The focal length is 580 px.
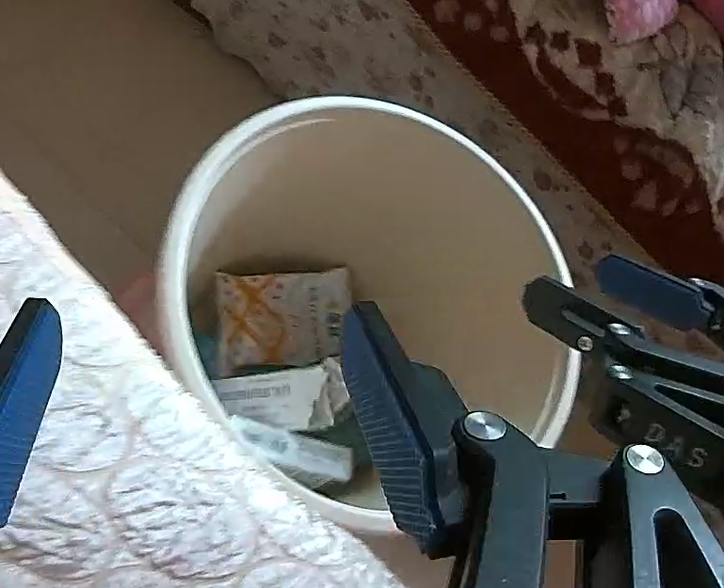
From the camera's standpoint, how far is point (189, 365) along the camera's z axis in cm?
25.3

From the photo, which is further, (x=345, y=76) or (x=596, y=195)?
(x=345, y=76)

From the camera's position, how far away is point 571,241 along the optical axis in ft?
2.02

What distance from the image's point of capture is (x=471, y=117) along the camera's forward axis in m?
0.59

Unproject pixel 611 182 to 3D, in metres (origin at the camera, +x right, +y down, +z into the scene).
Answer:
(0.245, -0.093, 0.518)

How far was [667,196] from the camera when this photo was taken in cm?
49.9

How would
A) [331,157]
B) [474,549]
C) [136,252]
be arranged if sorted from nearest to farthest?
[474,549] < [331,157] < [136,252]

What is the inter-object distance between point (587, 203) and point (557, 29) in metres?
0.17

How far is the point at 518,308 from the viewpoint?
0.40m

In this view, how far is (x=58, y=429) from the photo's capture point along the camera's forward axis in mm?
141

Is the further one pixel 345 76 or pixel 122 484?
pixel 345 76

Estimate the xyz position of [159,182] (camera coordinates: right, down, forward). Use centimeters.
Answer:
(-25.7, -14.1, 69.8)

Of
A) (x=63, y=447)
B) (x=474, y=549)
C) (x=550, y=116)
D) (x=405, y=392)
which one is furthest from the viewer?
(x=550, y=116)

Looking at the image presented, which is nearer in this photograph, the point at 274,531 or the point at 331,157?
the point at 274,531

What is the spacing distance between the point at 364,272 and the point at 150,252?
0.964ft

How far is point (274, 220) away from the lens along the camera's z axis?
1.433 feet

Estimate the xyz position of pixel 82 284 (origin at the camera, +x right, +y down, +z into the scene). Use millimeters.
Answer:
(-86, -1, 166)

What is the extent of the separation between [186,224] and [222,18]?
0.63 m

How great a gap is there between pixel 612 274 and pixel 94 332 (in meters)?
0.21

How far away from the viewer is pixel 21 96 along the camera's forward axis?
26.06 inches

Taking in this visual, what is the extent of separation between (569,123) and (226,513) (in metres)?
0.48

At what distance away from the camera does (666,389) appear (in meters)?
0.15

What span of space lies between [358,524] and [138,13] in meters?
0.85
